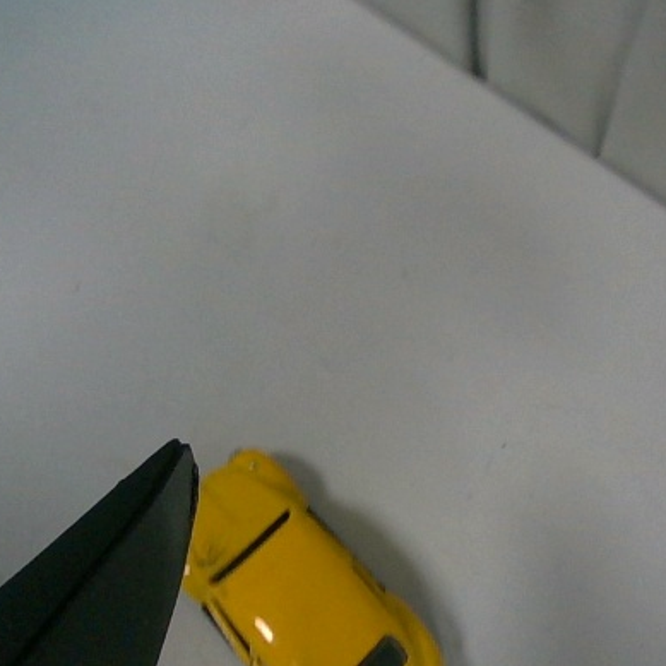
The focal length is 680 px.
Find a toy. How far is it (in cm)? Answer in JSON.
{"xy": [309, 593], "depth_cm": 19.0}
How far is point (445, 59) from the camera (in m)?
0.40
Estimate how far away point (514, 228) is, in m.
0.33
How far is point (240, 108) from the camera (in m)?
0.38
